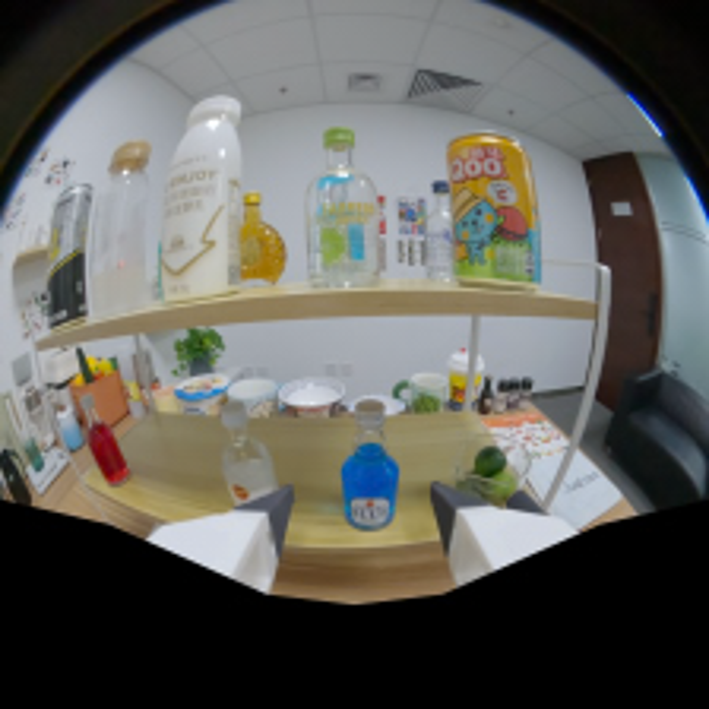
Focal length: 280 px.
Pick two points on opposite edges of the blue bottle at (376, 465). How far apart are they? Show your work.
True size ~ 3.3 cm
Endpoints: (346, 465), (397, 465)
Apparent size = 397 - 346 = 51 px
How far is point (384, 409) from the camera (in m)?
0.164
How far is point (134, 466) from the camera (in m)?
0.218
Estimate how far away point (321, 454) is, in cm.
27.4
